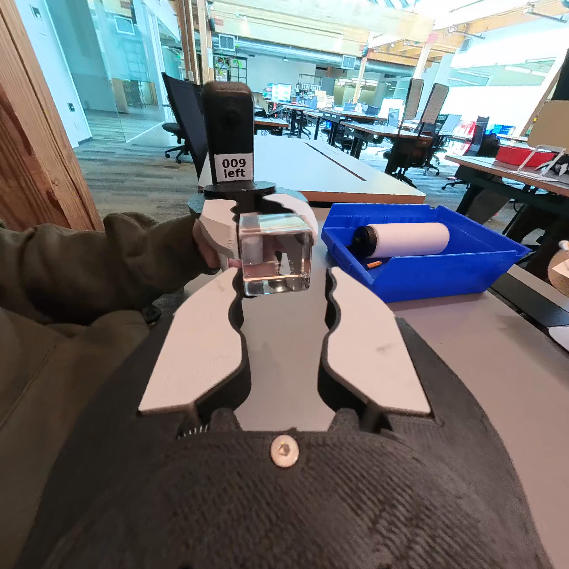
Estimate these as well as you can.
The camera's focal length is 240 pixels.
- estimated depth of the surface at (175, 213): 2.317 meters
- direct distance the surface at (47, 272)–the surface at (178, 284): 0.153 meters
- camera depth of the surface at (178, 284): 0.333 meters
- the surface at (358, 359)–the surface at (175, 213) distance: 2.588 meters
- sensor-to-surface at (358, 359) distance: 0.075 meters
- distance from camera to the surface at (128, 97): 4.556 meters
- depth at the surface at (47, 272): 0.298 meters
